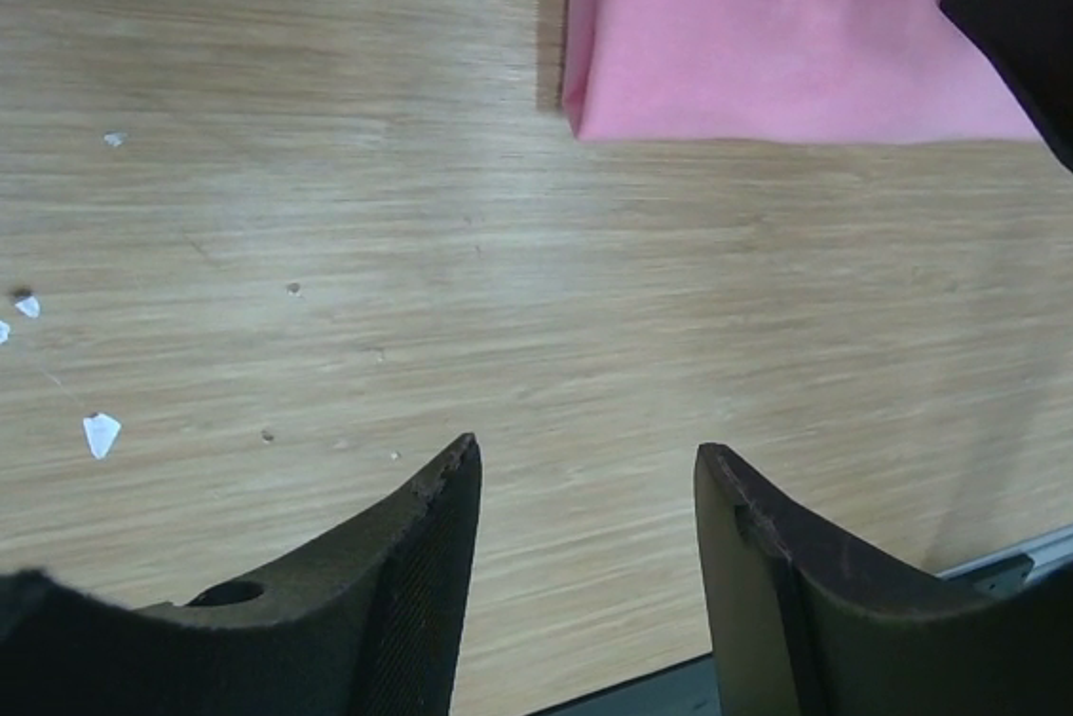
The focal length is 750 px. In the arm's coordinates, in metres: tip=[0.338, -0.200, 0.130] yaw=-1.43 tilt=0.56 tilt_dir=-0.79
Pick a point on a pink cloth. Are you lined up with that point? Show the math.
Pink cloth: at (732, 19)
Going straight down, the gripper lands at: (428, 244)
Error right in the picture ≈ 0.092 m
Error up in the picture ≈ 0.065 m
Picture right, in the arm's axes = (cos(yaw), sin(yaw)) = (cos(-1.43), sin(-1.43)) = (0.140, -0.990)
Picture up, in the arm's axes = (-sin(yaw), cos(yaw)) = (0.990, 0.140)
Move = error right * picture right + error up * picture up = 0.092 * (0.140, -0.990) + 0.065 * (0.990, 0.140) = (0.077, -0.082) m
Target = tip + move = (0.338, -0.200) + (0.077, -0.082) = (0.415, -0.282) m
Distance to move = sqrt(0.077^2 + (-0.082)^2) = 0.112 m
Lined up (within 0.02 m)? 0.112 >= 0.02, so no
